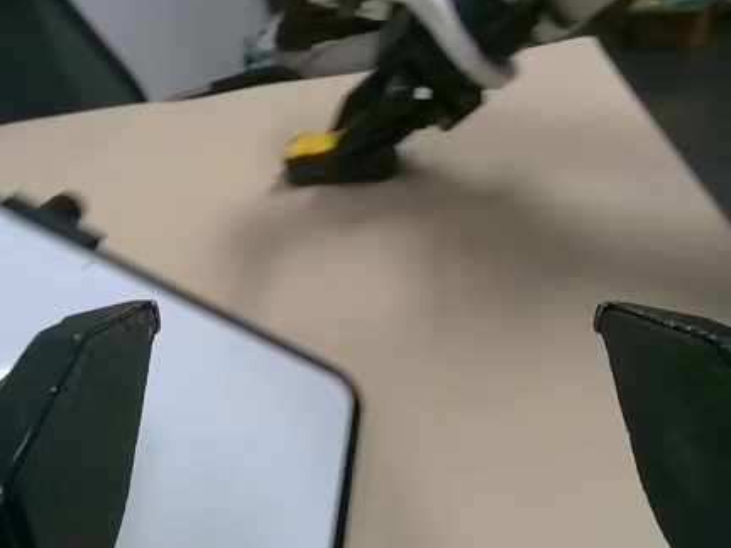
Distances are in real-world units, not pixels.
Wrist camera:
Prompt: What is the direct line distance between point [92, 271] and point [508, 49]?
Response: 224 mm

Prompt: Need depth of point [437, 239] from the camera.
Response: 399 mm

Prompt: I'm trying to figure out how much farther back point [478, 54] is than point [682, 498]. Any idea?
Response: 248 mm

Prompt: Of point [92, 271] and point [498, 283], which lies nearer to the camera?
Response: point [92, 271]

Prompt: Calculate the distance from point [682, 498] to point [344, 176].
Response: 384 mm

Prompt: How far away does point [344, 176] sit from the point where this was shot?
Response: 452 mm

